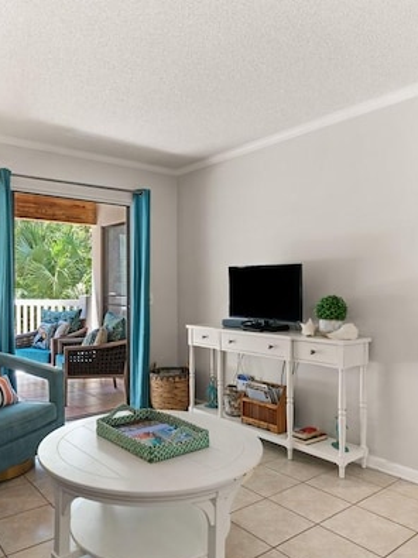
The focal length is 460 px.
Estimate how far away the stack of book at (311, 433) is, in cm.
333.1
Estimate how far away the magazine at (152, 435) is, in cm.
221.1
